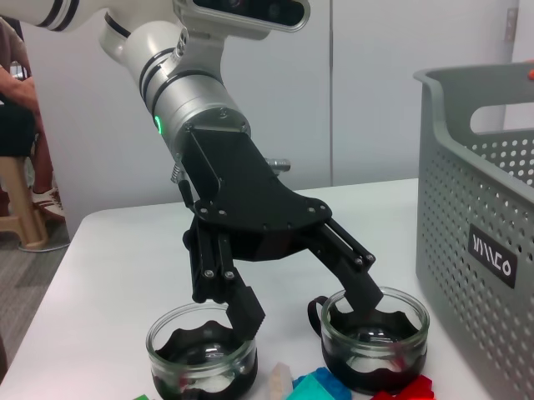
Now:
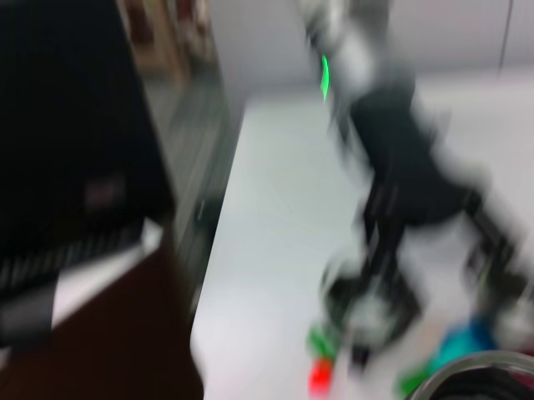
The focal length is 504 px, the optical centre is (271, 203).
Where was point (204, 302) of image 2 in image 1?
[9, 376]
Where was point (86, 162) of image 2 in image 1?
out of view
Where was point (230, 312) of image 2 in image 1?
[42, 384]
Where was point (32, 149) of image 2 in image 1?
out of view
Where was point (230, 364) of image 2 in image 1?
out of view
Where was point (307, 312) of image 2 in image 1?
[142, 371]
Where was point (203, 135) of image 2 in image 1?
hidden
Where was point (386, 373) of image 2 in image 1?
out of view
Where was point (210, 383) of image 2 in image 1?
out of view
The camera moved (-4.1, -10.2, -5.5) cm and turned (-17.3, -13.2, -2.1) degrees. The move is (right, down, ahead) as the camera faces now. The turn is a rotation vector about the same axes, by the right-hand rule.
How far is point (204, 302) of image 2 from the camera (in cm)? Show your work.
Match in image 1: (9, 376)
Lens distortion: small
With the camera's turn undone = (9, 376) rotated by (17.3, 13.2, 2.1) degrees = (150, 203)
Parallax in y = 203 - 302 = -99 px
Pixels from centre = 203 - 203 = 0 px
Depth = (focal length * move down - pixels from centre * move ahead) / parallax = (504 * (-10.2) - 0 * (-5.5)) / (-99) = (-5140.8 - 0) / (-99) = -5140.8 / (-99) = 51.9 cm
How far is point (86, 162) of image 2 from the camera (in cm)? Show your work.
Match in image 1: out of view, so can't triangulate
Depth ~ 68.6 cm
